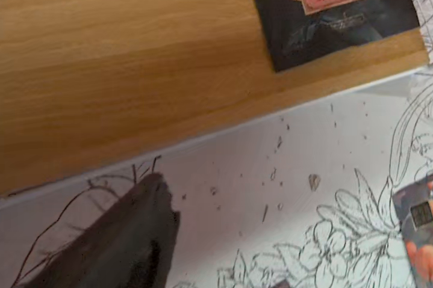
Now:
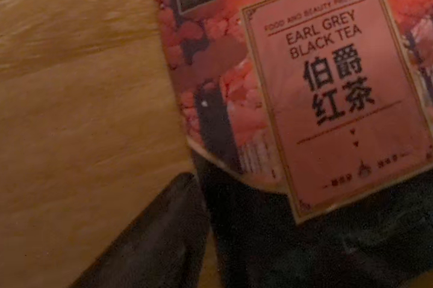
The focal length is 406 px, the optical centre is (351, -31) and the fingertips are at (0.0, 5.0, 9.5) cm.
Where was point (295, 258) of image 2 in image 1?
[304, 30]
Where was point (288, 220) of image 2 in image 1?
[301, 13]
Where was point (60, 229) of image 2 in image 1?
out of view
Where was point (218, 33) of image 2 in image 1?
out of view
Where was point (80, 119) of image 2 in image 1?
out of view
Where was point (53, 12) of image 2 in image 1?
out of view
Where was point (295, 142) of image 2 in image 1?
out of view
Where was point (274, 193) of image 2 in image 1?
[295, 0]
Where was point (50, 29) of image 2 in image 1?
out of view
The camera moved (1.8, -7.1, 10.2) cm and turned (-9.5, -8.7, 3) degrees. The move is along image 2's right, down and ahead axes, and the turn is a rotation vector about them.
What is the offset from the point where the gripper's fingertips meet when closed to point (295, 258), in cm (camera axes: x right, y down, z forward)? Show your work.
Match in image 1: (304, 30)
Lens distortion: small
Corrected for the turn = (304, 30) rotated by (9.5, 8.7, -3) degrees = (368, -37)
Shift in y = -37 - 258 = -295 px
Pixels from centre = -37 - (-31) = -6 px
Depth = (focal length × move down - pixels from centre × move ahead) / shift = (406 × (-7.1) - (-6) × 10.2) / (-295) = (-2882.6 - (-61.2)) / (-295) = -2821.4 / (-295) = 9.6 cm
Right of the camera ≈ -1.3 cm
Down from the camera ≈ 6.4 cm
From the fingertips = (right, down, depth) - fingertips = (-1.3, 6.4, 9.6) - (0.0, 5.0, 9.5) = (-1.3, 1.4, 0.1) cm
If I closed now, would that point be between the fingertips? maybe
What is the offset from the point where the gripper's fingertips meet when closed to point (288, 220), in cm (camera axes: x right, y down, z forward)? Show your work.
Match in image 1: (301, 13)
Lens distortion: small
Corrected for the turn = (301, 13) rotated by (9.5, 8.7, -3) degrees = (364, -54)
Shift in y = -54 - 220 = -274 px
Pixels from centre = -54 - (-31) = -23 px
Depth = (focal length × move down - pixels from centre × move ahead) / shift = (406 × (-7.1) - (-23) × 10.2) / (-274) = (-2882.6 - (-234.6)) / (-274) = -2648 / (-274) = 9.7 cm
Right of the camera ≈ -1.5 cm
Down from the camera ≈ 5.6 cm
From the fingertips = (right, down, depth) - fingertips = (-1.5, 5.6, 9.7) - (0.0, 5.0, 9.5) = (-1.5, 0.6, 0.2) cm
If I closed now, would that point be between the fingertips? yes
